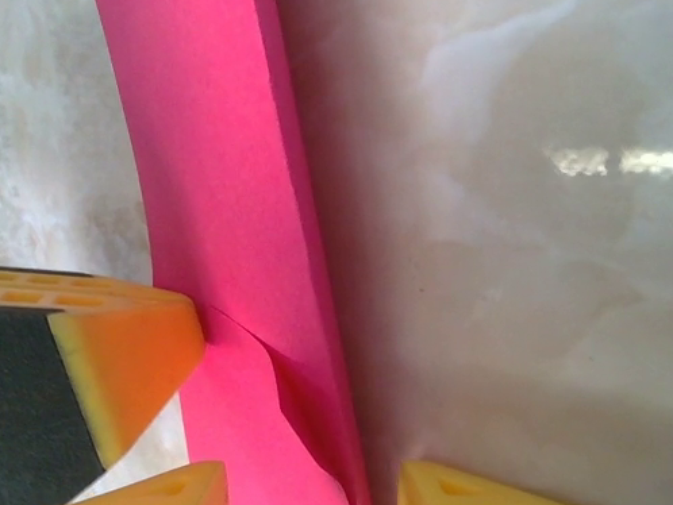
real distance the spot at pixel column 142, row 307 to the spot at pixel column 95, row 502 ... 1.8 inches.
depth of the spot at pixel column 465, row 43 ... 2.9 inches.
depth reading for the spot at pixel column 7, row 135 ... 9.6 inches.
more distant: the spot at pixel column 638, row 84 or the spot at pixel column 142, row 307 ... The spot at pixel column 142, row 307.
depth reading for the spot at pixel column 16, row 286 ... 4.5 inches.
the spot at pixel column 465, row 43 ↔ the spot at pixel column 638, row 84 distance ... 0.9 inches.
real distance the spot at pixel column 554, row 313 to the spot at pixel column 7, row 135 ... 10.3 inches.
